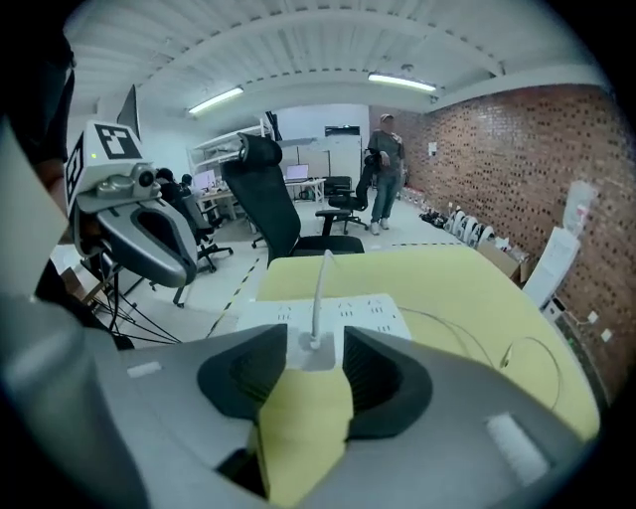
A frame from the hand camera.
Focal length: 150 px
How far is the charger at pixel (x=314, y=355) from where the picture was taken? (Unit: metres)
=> Approximately 0.14 m.
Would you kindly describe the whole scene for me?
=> A gripper with two dark jaws is held over a yellow tabletop, where a white cable is plugged into a white power strip. Behind it is a bright workspace with black office chairs, desks with screens and a brick wall on the right. Someone is standing in the background, and part of another gripper-like device with black-and-white markers is visible on the left.
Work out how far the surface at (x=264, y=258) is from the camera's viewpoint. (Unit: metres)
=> Approximately 1.70 m.
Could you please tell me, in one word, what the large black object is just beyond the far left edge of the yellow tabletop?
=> Chair
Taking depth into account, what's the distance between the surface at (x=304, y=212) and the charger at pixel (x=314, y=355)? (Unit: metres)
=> Approximately 3.15 m.
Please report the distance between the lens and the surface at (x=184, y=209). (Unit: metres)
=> Approximately 1.13 m.
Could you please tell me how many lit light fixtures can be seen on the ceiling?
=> There are two lit light fixtures on the ceiling.
